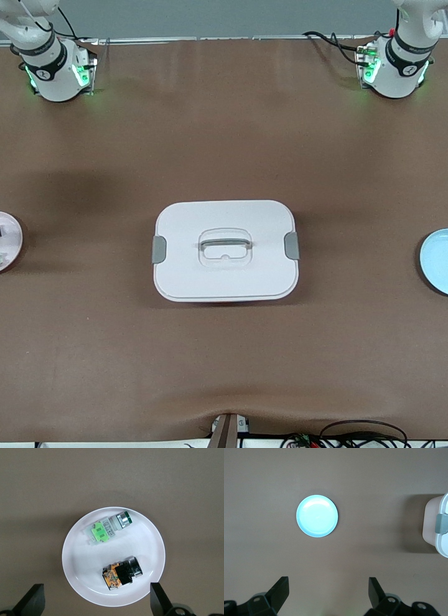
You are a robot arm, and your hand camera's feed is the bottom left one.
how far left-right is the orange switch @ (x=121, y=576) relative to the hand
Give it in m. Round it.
right: 0.03m
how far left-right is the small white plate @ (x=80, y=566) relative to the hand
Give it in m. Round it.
left: 0.04m
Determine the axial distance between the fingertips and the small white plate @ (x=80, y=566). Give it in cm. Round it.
roughly 17cm
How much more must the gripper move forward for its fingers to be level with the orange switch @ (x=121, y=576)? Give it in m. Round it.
roughly 0.14m
